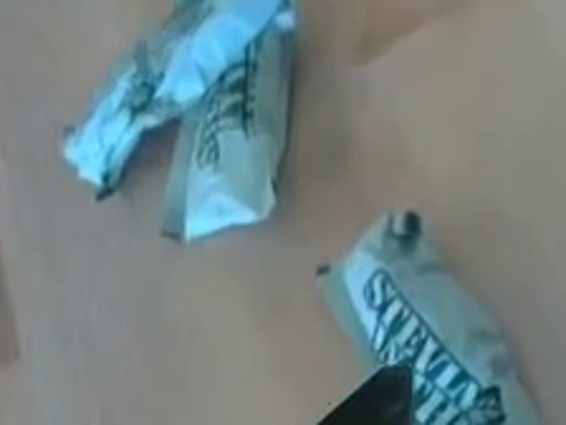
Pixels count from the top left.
Distance of point (365, 411) from the lens? Use cm. Digits only.
=> 8.9
Distance of point (69, 11) from the lens? Use cm. Digits only.
=> 21.3
Distance of point (471, 92) from the lens? Use cm. Digits only.
=> 14.4
Distance of point (468, 299) from the lens? Use cm. Digits only.
=> 12.1
Distance of point (352, 350) from the lens? Use cm. Digits only.
=> 13.5
